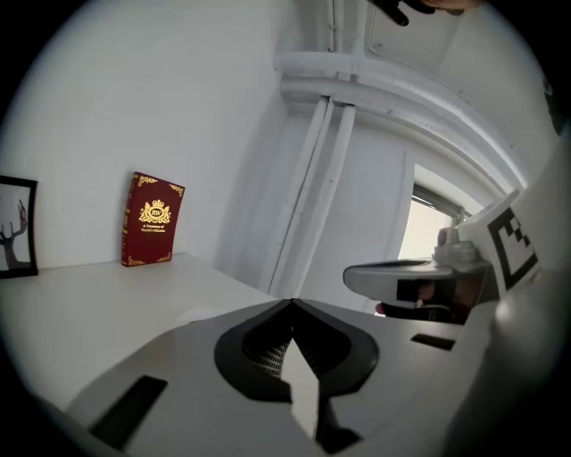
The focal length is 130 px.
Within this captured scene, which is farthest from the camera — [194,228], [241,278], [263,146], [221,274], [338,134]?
[241,278]

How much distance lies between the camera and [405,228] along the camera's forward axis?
2.497 feet

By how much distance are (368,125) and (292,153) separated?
67.7cm

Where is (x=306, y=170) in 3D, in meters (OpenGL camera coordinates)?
(0.121, 0.333, -0.734)

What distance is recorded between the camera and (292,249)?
2.481 feet

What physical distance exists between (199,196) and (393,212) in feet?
3.766

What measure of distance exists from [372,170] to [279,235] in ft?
2.611

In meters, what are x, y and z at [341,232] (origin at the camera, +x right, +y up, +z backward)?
(0.371, -0.025, -0.858)

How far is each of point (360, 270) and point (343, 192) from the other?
86.5 cm

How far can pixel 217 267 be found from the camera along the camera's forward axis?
0.740 m

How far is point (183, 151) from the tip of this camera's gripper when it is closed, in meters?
0.547

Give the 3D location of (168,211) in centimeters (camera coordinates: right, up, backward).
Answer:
(-37.8, 5.4, -35.2)

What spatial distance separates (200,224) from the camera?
0.549 metres

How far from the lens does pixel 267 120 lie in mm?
732

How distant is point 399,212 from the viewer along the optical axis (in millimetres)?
773

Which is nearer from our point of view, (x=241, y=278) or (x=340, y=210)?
(x=340, y=210)

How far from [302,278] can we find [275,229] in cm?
31.9

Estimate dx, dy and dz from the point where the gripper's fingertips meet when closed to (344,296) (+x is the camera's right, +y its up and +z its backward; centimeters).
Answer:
(40.8, -42.4, -73.1)

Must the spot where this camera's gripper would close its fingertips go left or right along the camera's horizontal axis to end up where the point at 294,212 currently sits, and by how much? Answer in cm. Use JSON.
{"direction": "right", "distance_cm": 4.4}

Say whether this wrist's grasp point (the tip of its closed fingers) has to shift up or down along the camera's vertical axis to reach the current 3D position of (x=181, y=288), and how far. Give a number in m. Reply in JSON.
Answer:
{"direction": "down", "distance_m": 0.109}

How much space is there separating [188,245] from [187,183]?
10.30 inches

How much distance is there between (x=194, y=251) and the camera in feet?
1.801

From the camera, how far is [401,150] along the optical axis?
76.3cm

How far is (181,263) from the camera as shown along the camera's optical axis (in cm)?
41.4

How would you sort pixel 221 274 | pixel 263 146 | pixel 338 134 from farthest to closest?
pixel 263 146 → pixel 338 134 → pixel 221 274

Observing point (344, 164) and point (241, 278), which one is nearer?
point (344, 164)

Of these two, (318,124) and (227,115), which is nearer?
(227,115)
